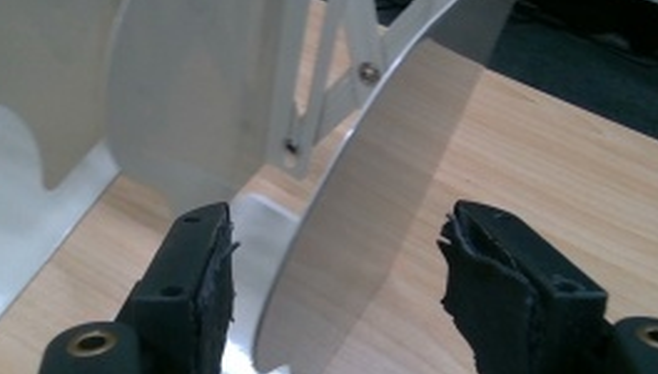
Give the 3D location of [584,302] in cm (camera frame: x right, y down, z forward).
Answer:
(3.2, 1.5, 7.0)

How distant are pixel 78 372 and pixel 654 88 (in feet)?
6.878

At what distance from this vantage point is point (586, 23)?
2.018 metres

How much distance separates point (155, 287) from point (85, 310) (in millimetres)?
175

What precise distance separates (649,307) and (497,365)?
0.817ft

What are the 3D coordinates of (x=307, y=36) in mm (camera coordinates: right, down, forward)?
(-17, -111, 403)

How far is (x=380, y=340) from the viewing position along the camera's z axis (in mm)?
242

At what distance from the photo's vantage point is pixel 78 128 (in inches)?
10.35

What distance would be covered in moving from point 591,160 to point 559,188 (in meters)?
0.044

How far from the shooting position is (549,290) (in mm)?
71

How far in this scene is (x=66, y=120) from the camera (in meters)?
0.254

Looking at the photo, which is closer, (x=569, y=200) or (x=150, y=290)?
(x=150, y=290)

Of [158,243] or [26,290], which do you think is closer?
[26,290]

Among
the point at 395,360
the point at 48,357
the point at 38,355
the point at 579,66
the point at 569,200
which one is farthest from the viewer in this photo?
the point at 579,66

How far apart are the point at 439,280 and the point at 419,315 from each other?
0.025m

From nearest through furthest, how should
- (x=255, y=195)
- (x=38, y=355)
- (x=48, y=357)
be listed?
(x=48, y=357), (x=38, y=355), (x=255, y=195)

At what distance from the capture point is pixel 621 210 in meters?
0.337

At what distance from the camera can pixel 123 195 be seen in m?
0.267

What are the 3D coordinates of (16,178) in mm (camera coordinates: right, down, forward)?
(-156, -4, 260)

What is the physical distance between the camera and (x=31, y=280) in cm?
22.5

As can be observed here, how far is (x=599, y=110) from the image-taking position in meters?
1.667

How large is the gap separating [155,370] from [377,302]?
7.61 inches

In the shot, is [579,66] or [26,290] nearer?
[26,290]
